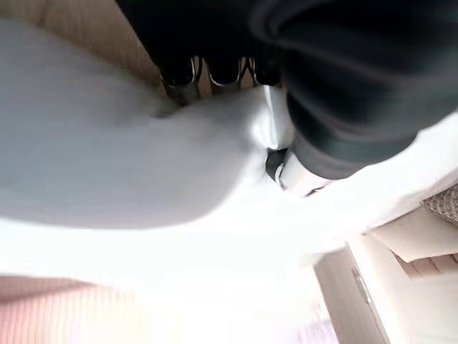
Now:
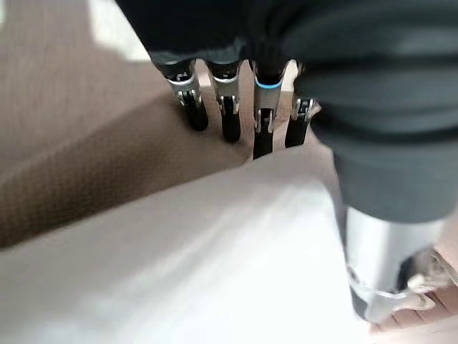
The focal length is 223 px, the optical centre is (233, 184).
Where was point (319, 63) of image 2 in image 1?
on the gripper
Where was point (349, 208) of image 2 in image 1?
on the gripper
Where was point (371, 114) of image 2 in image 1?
on the gripper
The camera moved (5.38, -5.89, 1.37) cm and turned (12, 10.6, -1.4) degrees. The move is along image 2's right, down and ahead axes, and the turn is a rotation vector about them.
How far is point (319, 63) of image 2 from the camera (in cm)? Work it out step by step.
Same point in image 1: it moves with the camera, so can't triangulate
Estimated depth ≈ 6.3 cm
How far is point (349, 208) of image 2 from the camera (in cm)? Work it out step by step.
Same point in image 1: it moves with the camera, so can't triangulate
Estimated depth ≈ 9.0 cm
